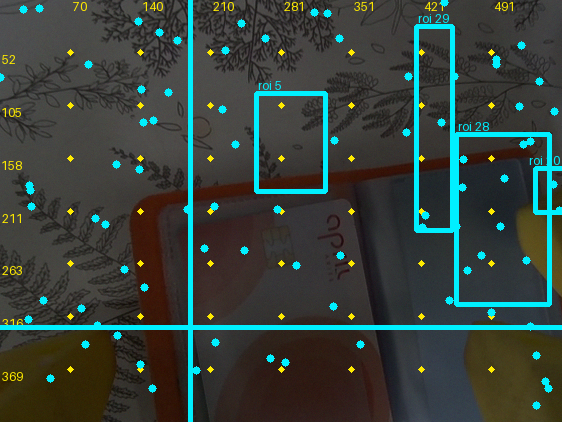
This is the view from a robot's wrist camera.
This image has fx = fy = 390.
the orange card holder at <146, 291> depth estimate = 107 millimeters
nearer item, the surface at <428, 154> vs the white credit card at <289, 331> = the white credit card at <289, 331>
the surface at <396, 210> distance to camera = 129 millimeters
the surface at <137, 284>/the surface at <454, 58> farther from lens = the surface at <454, 58>
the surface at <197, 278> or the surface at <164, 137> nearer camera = the surface at <197, 278>
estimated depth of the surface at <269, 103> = 134 millimeters
